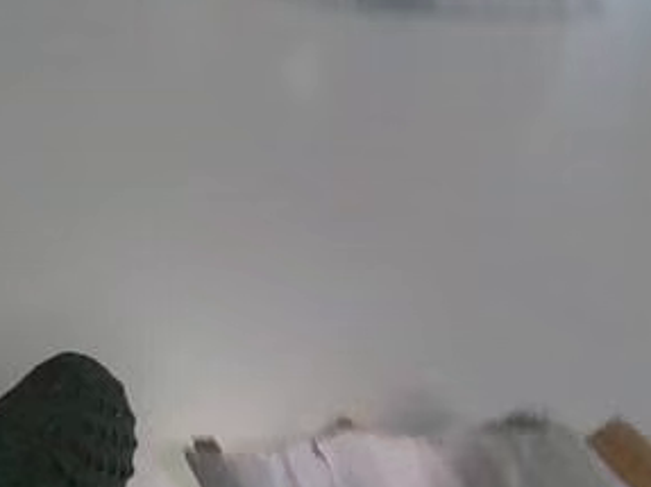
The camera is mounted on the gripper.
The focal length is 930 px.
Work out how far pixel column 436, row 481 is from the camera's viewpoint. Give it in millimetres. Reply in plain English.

Roughly 161 millimeters from the viewpoint.

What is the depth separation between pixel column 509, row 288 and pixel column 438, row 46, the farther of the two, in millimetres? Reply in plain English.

Something like 69 millimeters.

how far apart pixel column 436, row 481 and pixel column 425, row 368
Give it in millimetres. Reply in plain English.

30 millimeters

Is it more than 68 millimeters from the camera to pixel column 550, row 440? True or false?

True.

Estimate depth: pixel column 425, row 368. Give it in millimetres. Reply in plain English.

186 millimeters, roughly.

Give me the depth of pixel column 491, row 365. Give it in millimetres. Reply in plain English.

Somewhere near 189 millimeters.

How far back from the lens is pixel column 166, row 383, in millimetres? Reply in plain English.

The depth is 173 millimeters.

